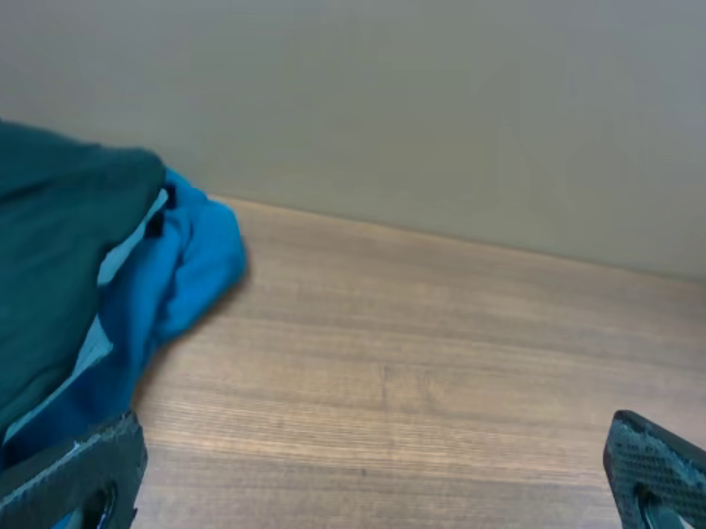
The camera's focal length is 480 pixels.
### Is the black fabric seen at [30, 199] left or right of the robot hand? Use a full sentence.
For alignment with the black fabric seen at [30, 199], the direction of travel is left.

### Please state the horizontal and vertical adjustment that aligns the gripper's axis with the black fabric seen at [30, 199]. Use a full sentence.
The alignment correction needed for the black fabric seen at [30, 199] in the gripper frame is 26.8 cm to the left and 4.2 cm down.

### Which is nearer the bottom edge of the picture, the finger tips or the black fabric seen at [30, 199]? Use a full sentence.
The finger tips are nearer the bottom of the picture than the black fabric seen at [30, 199].

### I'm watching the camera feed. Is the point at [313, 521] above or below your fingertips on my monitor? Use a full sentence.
The point at [313, 521] appears below the fingertips in the frame.

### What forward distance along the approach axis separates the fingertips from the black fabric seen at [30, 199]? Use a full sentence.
The forward distance from the fingertips along the tool axis to the black fabric seen at [30, 199] is 27.7 cm.

